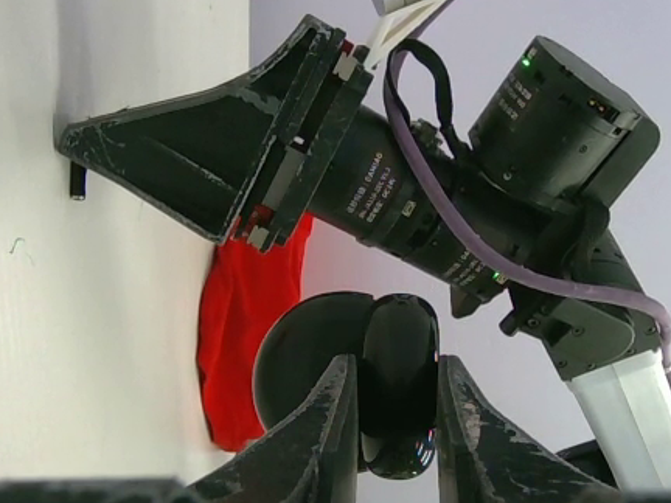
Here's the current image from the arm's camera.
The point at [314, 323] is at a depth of 16.3cm.
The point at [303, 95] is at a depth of 24.4cm.
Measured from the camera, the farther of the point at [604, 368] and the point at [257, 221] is the point at [604, 368].
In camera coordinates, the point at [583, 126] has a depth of 24.0cm.
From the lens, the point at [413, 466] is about 13.9cm away.
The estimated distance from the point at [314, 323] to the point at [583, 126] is 14.9cm.
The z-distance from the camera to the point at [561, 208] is 26.8cm.
